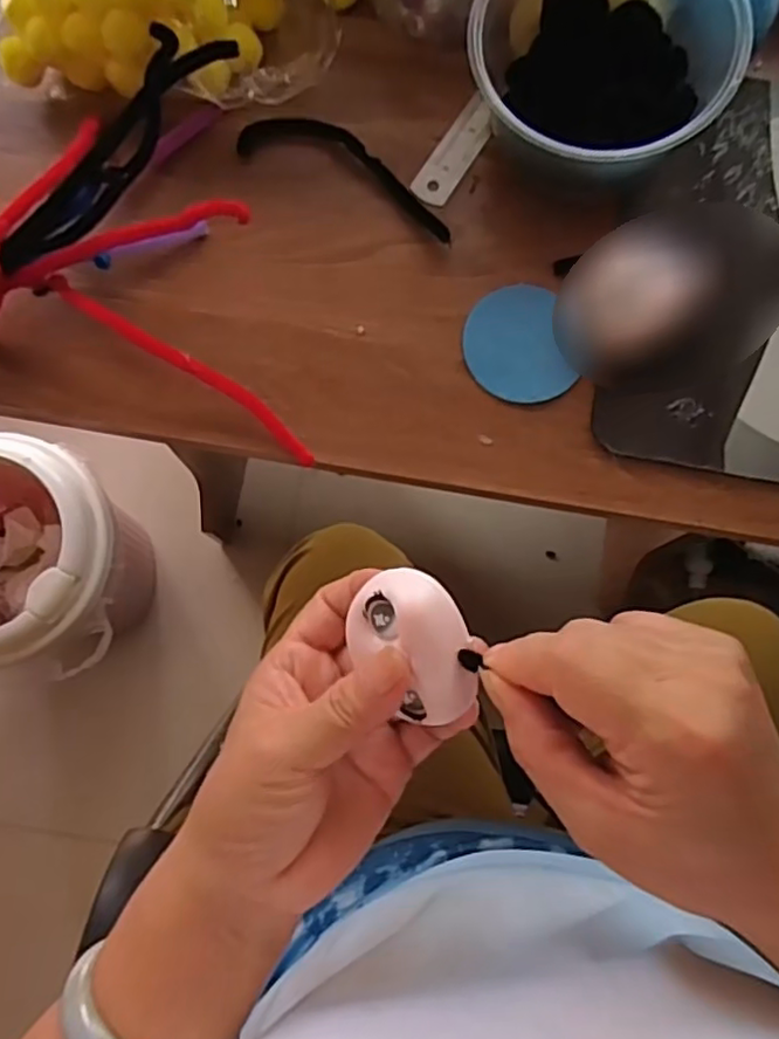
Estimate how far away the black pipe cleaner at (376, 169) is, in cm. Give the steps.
Edge pixels: (237, 141), (450, 232)
Real span ≈ 11.3 cm
Span in pixels = √((450 - 237)² + (232 - 141)²) = 232 px
Focal length ≈ 720 px
Distance from the camera = focal length × real span / span in pixels = 720 × 11.3 / 232 = 35.1 cm
